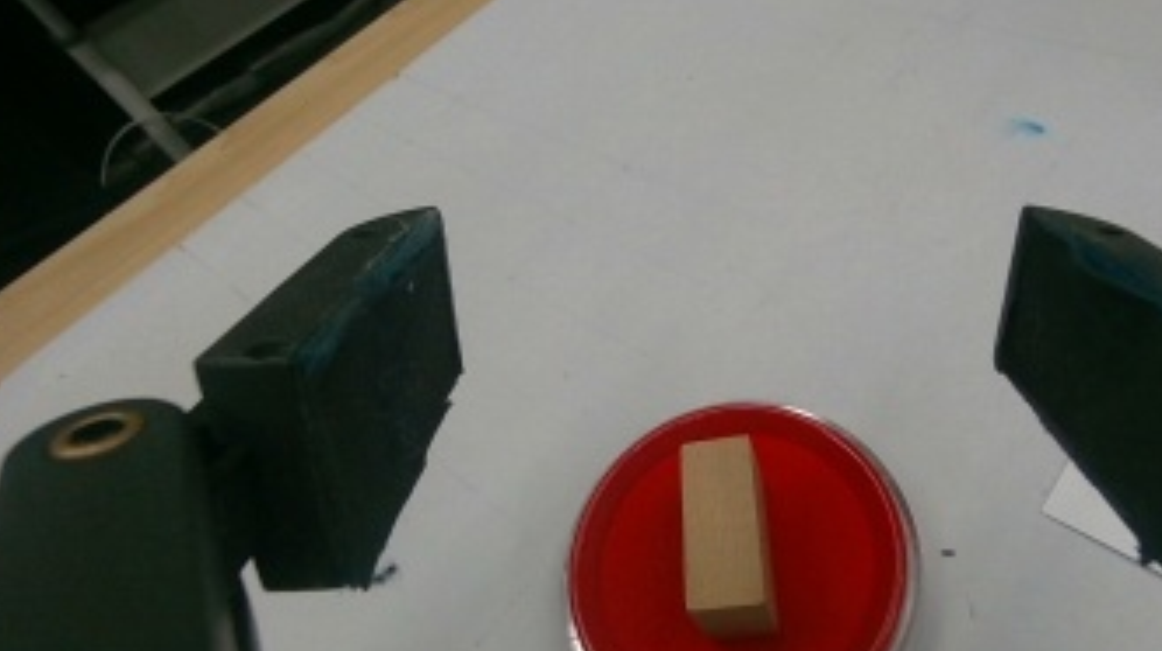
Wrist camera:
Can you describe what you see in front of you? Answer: I see a pale grey-white surface with a round red dish or lid near the bottom, and a light wooden block resting on it. My two dark gripper fingers are open on either side of the view. A strip of light wood edges the surface at the upper left, with a dark area beyond it.
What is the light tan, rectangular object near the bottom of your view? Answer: A wooden block
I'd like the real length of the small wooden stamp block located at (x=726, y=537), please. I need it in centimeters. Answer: 3.9cm
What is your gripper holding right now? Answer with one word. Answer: Nothing
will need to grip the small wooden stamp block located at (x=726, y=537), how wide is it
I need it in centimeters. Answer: 1.6cm
